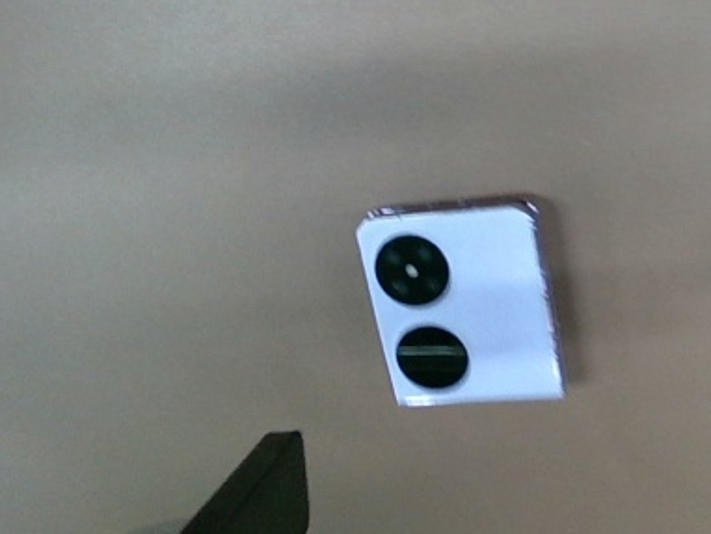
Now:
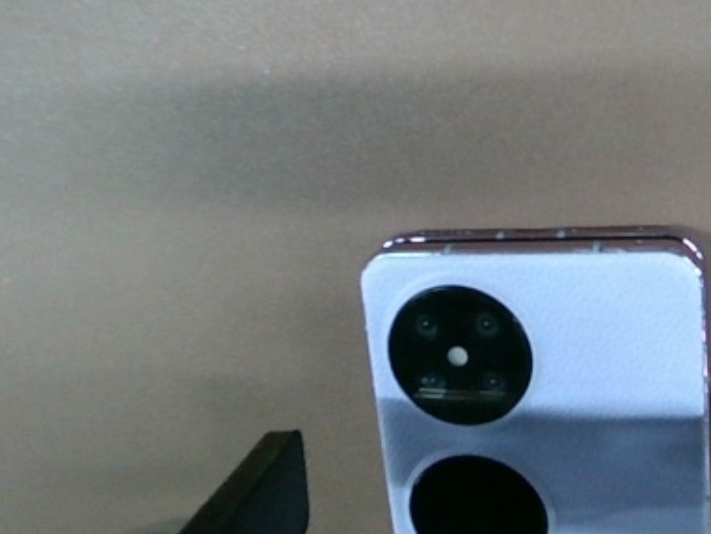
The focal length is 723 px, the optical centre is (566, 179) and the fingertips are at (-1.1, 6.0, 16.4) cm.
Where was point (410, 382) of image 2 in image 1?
[388, 287]
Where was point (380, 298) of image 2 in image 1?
[368, 244]
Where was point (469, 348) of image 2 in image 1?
[417, 267]
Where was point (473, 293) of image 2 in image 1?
[417, 237]
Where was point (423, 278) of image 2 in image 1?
[390, 231]
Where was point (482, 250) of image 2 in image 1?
[420, 213]
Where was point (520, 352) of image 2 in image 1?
[443, 266]
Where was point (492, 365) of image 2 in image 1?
[430, 275]
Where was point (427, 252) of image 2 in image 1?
[390, 217]
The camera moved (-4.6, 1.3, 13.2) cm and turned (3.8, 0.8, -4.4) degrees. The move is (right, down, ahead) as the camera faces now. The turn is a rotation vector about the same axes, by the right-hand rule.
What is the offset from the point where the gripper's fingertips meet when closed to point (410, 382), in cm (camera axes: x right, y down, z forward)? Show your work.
Match in image 1: (388, 287)
Lens distortion: small
With the camera's turn undone = (388, 287) rotated by (-3.8, -0.8, 4.4) degrees = (365, 322)
Parallax in y = 322 - 382 = -60 px
Pixels from centre = 322 - 179 = 143 px
Depth = (focal length * move down - pixels from centre * move ahead) / parallax = (723 * 1.3 - 143 * 13.2) / (-60) = (939.9 - 1887.6) / (-60) = -947.7 / (-60) = 15.8 cm
Right of the camera = (x - centre x) * depth / focal length = (410 - 566) * 15.8 / 723 = -3.4 cm
Down from the camera = (y - centre y) * depth / focal length = (382 - 179) * 15.8 / 723 = 4.4 cm
From the fingertips = (right, down, depth) - fingertips = (-3.4, 4.4, 15.8) - (-1.1, 6.0, 16.4) = (-2.3, -1.6, -0.6) cm
Between the fingers? maybe
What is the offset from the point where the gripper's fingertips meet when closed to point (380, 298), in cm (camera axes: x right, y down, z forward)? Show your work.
Match in image 1: (368, 244)
Lens distortion: small
With the camera's turn undone = (368, 244) rotated by (-3.8, -0.8, 4.4) degrees = (349, 277)
Parallax in x = 349 - 380 = -31 px
Pixels from centre = 349 - 566 = -217 px
Depth = (focal length * move right - pixels from centre * move ahead) / parallax = (723 * (-4.6) - (-217) * 13.2) / (-31) = (-3325.8 - (-2864.4)) / (-31) = -461.4 / (-31) = 14.9 cm
Right of the camera = (x - centre x) * depth / focal length = (380 - 566) * 14.9 / 723 = -3.8 cm
Down from the camera = (y - centre y) * depth / focal length = (298 - 179) * 14.9 / 723 = 2.5 cm
From the fingertips = (right, down, depth) - fingertips = (-3.8, 2.5, 14.9) - (-1.1, 6.0, 16.4) = (-2.7, -3.5, -1.5) cm
Between the fingers? no
